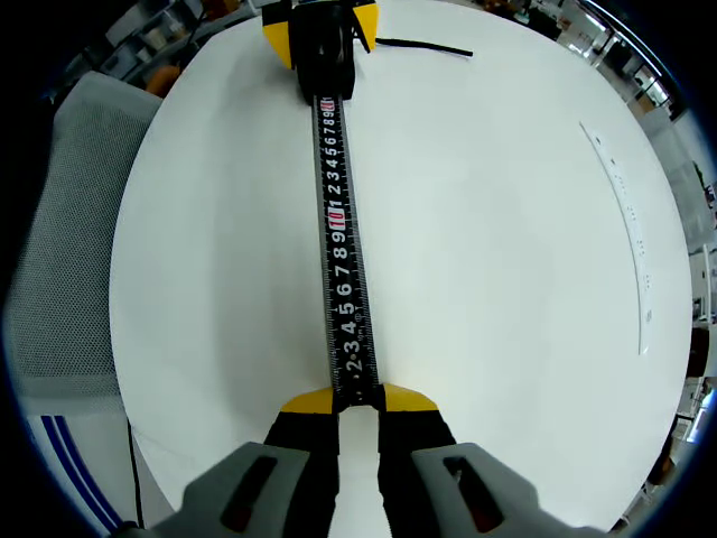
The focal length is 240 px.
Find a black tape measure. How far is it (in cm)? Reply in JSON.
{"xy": [354, 376], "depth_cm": 10.9}
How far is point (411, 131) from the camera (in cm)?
14.9
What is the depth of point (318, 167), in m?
0.131
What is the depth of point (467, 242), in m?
0.135
